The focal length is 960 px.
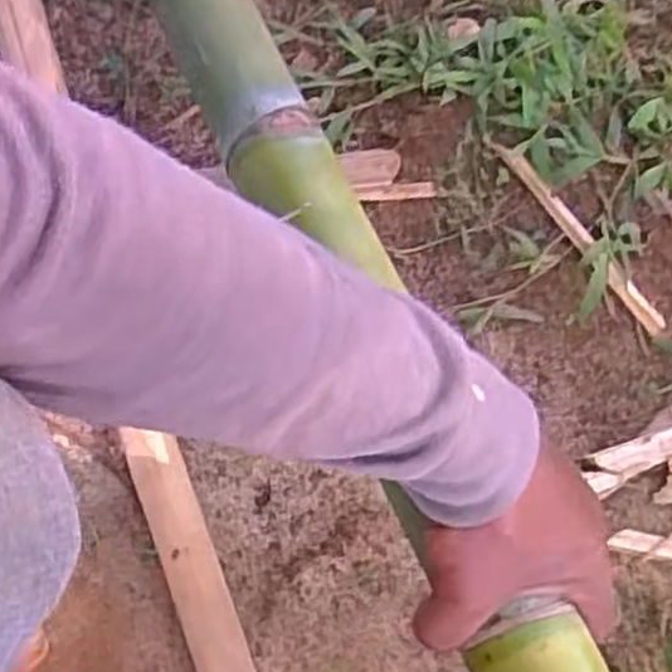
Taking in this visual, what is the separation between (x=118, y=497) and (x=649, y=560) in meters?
0.34

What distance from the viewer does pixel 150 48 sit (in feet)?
2.31

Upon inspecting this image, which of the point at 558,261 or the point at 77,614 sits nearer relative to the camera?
the point at 77,614

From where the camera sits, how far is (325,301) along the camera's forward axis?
32.1 cm

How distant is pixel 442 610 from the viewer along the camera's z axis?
16.26 inches

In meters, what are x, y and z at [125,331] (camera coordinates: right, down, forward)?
(-0.065, -0.001, 0.293)

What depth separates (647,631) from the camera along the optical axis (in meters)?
0.59

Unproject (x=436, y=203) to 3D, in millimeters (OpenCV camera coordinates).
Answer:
(71, -94, 687)

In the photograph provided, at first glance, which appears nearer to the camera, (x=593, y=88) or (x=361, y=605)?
(x=361, y=605)

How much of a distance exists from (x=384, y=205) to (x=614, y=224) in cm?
16.3

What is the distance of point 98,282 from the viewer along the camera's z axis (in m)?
0.28

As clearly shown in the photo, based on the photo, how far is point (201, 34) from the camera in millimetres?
574

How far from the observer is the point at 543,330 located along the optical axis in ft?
2.18

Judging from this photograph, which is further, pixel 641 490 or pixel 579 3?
pixel 579 3

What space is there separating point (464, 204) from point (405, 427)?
14.41 inches

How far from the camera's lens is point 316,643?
0.57 meters

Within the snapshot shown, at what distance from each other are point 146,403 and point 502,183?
1.421 ft

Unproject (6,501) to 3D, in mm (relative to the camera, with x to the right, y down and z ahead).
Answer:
(-80, 40, 230)

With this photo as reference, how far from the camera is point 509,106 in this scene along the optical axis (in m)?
0.70

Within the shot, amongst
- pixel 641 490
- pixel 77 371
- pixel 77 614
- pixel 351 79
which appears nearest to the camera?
pixel 77 371

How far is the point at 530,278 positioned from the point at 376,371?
13.80 inches

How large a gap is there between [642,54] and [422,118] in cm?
18.4

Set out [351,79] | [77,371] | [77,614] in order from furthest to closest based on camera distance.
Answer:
[351,79]
[77,614]
[77,371]
